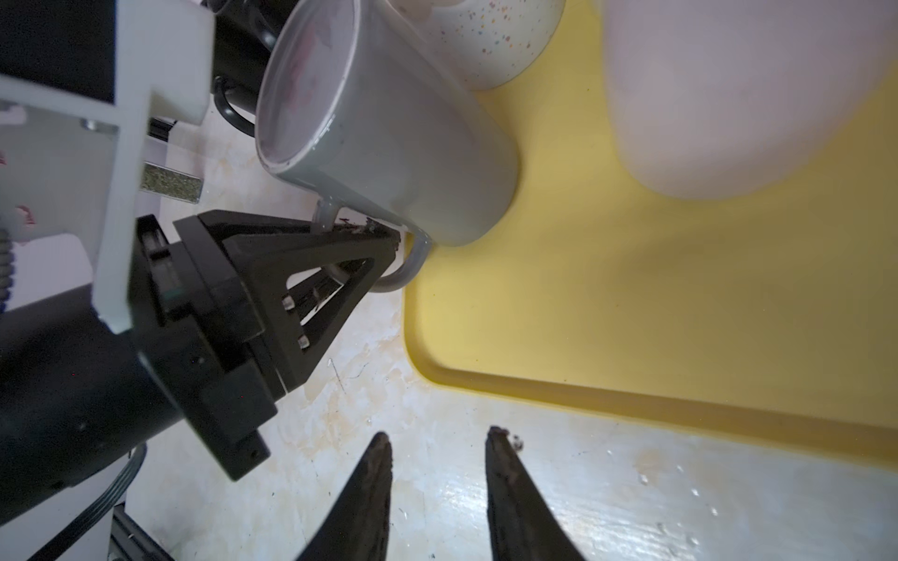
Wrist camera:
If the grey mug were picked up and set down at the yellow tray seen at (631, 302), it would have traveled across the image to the right.
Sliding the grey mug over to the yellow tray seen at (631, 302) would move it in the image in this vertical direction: down.
